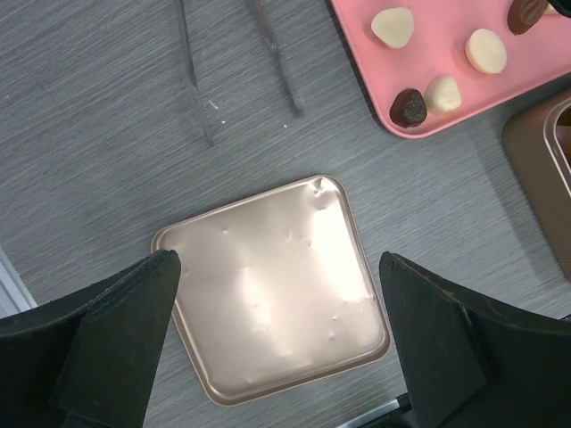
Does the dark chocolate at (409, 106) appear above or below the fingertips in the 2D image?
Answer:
The dark chocolate at (409, 106) appears above the fingertips in the 2D image.
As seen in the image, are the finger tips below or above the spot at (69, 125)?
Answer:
In the image, the finger tips are below the spot at (69, 125).
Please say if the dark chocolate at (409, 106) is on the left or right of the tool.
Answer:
Right.
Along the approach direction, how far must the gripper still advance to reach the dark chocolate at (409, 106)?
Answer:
Around 7.0 inches forward.
